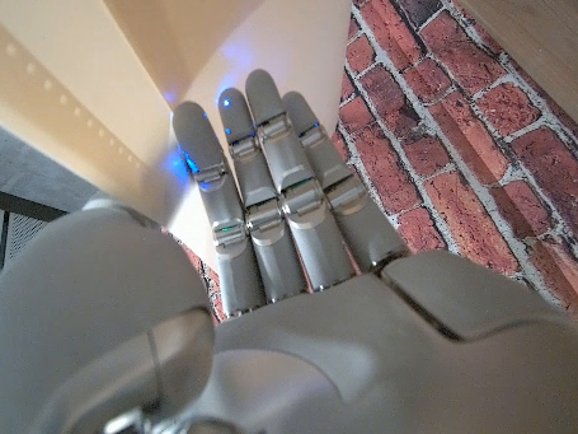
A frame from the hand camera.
distance from camera to point (x=442, y=23)?
625 millimeters

In this picture, how far from the camera is point (x=567, y=149)?
488 millimeters

Camera-to-point (x=81, y=186) range?
1133 millimeters

Ranking point (x=367, y=178) and point (x=557, y=232) by distance from the camera, which comes out farther?
Point (x=367, y=178)

I want to know how far point (x=518, y=223) is from the camera.
482 millimeters

Estimate the true distance between point (x=557, y=232) and point (x=567, y=149).
119 millimeters

Does point (x=548, y=98) sit beyond the 1000 millimeters mark from the camera?
No

How far are point (x=518, y=223) and point (x=367, y=178) from each other?
232 millimeters

